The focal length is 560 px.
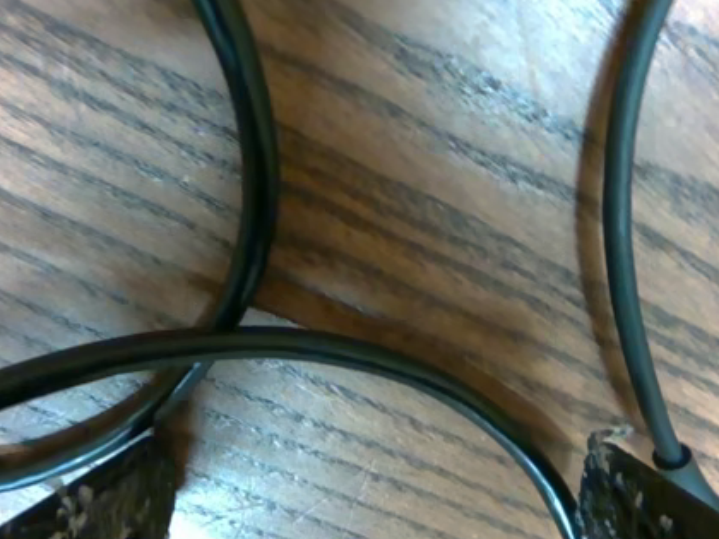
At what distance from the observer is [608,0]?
0.250 feet

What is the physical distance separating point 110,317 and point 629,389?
0.09m

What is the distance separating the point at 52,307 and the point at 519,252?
74 millimetres

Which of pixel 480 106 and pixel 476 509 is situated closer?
pixel 480 106

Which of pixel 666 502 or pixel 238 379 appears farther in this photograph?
pixel 238 379

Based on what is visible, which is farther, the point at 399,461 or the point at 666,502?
the point at 399,461

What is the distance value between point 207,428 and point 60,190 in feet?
0.15

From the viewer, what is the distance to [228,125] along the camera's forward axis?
0.263ft

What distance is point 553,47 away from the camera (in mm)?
78

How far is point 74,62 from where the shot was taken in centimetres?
7.6

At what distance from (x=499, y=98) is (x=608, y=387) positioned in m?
0.06

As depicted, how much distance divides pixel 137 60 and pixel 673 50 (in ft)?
0.25

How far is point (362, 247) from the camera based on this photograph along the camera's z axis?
3.41 inches

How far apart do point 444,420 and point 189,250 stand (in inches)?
2.05

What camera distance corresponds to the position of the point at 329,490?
10.2cm

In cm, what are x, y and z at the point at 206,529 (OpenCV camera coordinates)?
(-2.8, 4.8, 10.3)

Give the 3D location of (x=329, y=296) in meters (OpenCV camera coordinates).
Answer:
(-0.005, 0.004, 0.089)

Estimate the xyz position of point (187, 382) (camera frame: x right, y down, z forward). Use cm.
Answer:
(-2.8, 1.8, 9.1)

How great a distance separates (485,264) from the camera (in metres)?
0.09

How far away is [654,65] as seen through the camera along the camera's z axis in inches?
3.13

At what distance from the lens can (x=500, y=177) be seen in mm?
84
